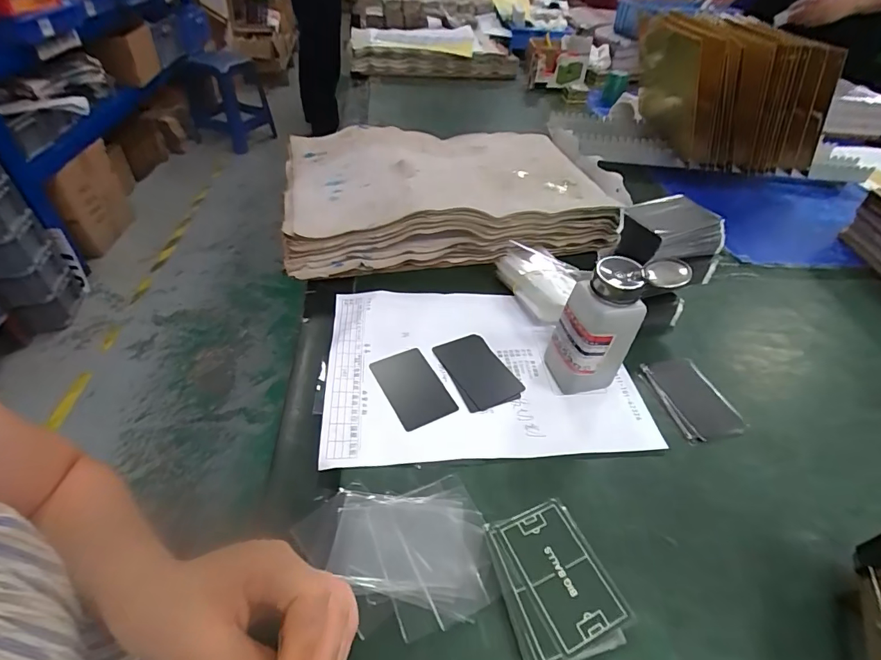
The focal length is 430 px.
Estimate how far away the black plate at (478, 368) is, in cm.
42.9
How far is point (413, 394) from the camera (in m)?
0.407
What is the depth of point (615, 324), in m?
0.360
